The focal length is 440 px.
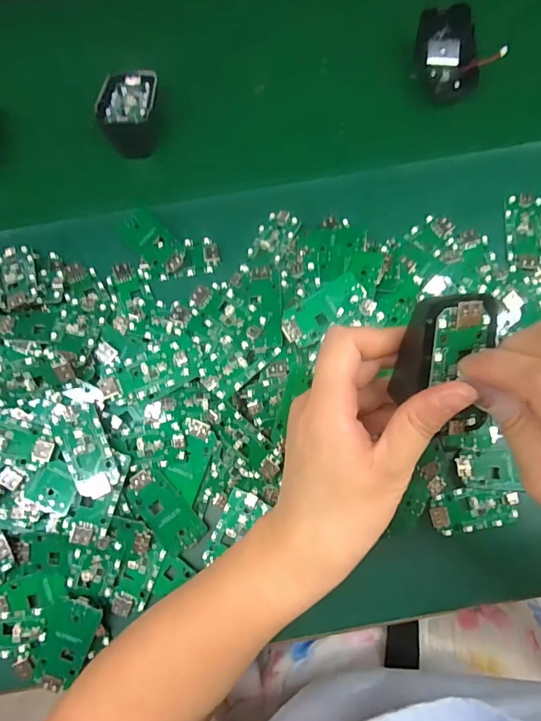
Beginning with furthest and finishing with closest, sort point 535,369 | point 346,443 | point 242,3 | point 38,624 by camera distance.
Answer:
1. point 242,3
2. point 38,624
3. point 346,443
4. point 535,369

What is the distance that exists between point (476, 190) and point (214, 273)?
227 mm

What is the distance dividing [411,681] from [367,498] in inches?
4.82

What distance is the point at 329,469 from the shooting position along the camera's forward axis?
7.51 inches

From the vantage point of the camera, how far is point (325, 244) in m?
0.34

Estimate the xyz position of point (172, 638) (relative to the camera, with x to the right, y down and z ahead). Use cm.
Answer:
(-5.0, 14.3, 22.1)

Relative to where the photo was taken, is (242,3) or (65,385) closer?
(65,385)

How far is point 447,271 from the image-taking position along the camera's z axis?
1.135ft

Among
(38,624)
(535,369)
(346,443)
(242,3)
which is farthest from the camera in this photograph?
(242,3)

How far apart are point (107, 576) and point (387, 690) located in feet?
0.64

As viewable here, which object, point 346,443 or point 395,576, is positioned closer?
point 346,443

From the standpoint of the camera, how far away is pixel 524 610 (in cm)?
34.7

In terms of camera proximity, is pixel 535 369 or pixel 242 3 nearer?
pixel 535 369

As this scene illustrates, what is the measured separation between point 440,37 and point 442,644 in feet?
1.60

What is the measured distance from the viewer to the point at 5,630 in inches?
11.84

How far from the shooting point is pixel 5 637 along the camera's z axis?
301 mm

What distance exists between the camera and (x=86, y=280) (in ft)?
1.17

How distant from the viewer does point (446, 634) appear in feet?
1.03

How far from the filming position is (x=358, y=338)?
20.5cm

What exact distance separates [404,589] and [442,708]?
120 mm

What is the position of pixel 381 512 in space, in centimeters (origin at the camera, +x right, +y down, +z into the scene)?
(5.0, 6.8, 19.5)

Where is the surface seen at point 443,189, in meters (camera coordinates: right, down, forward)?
(0.146, -0.144, 0.377)

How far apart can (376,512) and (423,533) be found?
0.15 m
